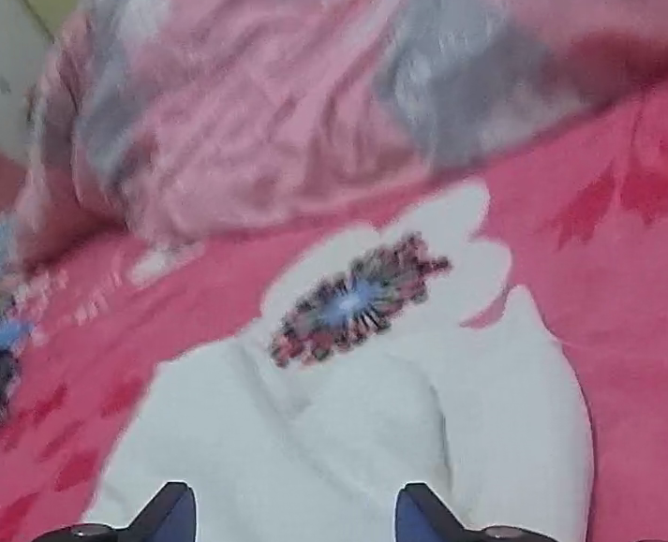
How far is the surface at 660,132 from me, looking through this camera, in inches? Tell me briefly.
Relative to the camera, the surface at 660,132 sits at a depth of 17.0 inches.

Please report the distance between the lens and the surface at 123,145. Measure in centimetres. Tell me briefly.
From the viewpoint of this photo, the surface at 123,145 is 98.9 centimetres away.

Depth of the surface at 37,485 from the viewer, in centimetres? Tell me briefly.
The surface at 37,485 appears at a camera distance of 50.2 centimetres.

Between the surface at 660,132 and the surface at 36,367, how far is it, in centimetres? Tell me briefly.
The straight-line distance between the surface at 36,367 and the surface at 660,132 is 70.1 centimetres.

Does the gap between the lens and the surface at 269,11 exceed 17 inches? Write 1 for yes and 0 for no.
1

